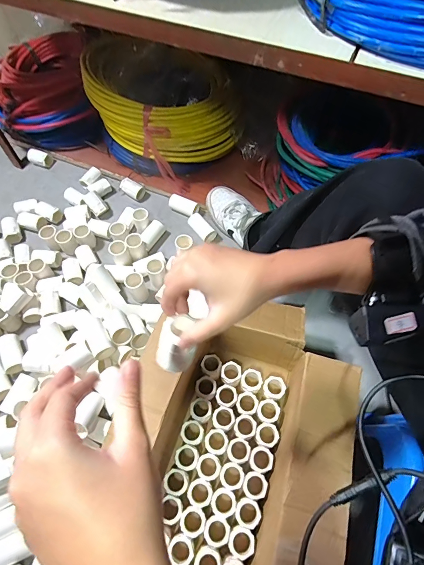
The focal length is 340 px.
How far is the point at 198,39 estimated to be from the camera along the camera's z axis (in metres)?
0.421

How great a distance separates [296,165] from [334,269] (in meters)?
0.409

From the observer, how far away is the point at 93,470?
16.0cm

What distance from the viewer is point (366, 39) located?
38.1 cm

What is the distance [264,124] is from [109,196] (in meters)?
0.407

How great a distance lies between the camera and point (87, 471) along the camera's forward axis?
15.9cm

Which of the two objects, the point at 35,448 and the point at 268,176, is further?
the point at 268,176

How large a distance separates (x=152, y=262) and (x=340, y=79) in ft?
1.458

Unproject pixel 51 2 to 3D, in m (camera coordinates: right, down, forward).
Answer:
(-0.216, -0.377, 0.451)

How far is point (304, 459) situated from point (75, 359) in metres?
0.382

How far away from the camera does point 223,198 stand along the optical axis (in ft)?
2.456

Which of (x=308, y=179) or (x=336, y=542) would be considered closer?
(x=336, y=542)

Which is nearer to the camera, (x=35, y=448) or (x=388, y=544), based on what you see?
(x=35, y=448)

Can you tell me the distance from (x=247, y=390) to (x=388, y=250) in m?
0.373

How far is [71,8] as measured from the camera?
44.8cm

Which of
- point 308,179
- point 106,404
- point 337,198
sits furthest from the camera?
point 308,179

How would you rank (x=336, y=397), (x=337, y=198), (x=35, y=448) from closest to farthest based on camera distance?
1. (x=35, y=448)
2. (x=337, y=198)
3. (x=336, y=397)

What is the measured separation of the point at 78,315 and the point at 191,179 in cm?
42.4

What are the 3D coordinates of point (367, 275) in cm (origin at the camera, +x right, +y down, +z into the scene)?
(12.8, -0.6, 27.5)

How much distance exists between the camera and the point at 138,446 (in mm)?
177

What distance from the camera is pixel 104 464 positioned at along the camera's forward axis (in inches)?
6.50

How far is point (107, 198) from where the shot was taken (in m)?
0.825

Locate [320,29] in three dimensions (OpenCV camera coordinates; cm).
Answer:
(13.5, -31.6, 41.9)
